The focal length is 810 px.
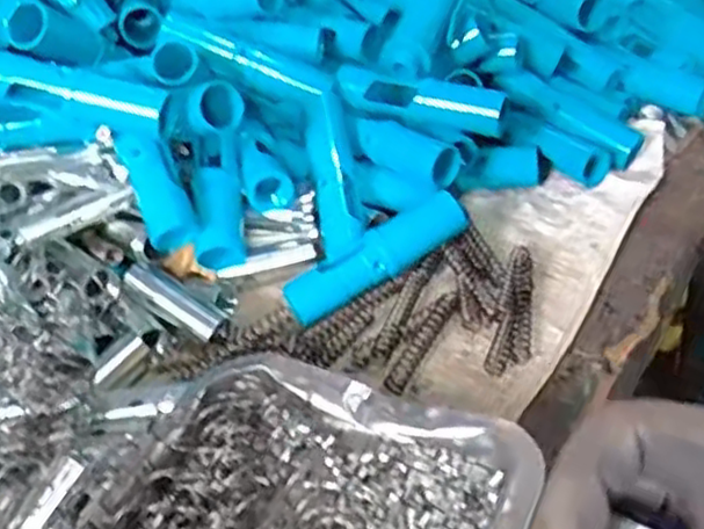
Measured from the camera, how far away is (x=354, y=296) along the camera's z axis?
0.49 metres

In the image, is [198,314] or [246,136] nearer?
[198,314]

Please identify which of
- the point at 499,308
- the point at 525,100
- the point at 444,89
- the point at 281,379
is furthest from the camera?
the point at 525,100

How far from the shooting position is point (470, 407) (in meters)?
0.42

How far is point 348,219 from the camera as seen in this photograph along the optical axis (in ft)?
1.72

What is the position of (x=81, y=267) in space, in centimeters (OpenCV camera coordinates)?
(-16.7, 0.2, 50.3)

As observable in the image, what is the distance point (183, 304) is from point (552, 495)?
303 millimetres

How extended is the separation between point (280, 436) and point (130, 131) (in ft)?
0.67

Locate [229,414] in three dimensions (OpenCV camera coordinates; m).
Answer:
(-0.060, 0.073, 0.395)

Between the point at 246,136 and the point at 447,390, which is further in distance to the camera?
the point at 246,136

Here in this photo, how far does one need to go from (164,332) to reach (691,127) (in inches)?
16.79

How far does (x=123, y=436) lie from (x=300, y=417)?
89 mm

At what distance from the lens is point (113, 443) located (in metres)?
0.41

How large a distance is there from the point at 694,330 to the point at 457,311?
33.7cm

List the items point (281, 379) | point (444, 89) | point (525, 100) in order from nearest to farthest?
point (281, 379) < point (444, 89) < point (525, 100)

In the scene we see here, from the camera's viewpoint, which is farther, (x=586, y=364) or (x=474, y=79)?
(x=474, y=79)

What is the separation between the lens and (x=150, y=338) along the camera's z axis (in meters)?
0.48

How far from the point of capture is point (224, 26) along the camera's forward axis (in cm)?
58.1

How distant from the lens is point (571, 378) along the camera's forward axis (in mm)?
432

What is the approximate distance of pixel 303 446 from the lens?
402 mm

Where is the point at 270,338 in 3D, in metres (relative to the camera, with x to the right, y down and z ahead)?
(-0.047, 0.043, 0.473)

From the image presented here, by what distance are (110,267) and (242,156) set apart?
0.362 feet

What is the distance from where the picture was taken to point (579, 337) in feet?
1.49
